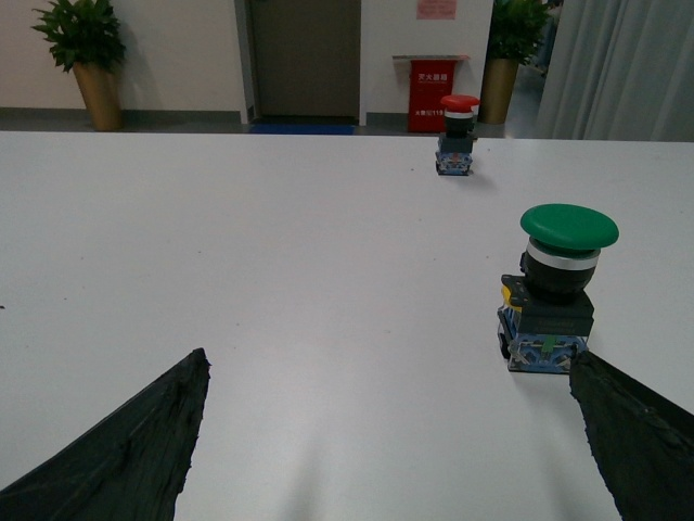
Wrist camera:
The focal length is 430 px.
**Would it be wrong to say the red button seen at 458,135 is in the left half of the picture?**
yes

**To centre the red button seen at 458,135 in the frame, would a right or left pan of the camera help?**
right

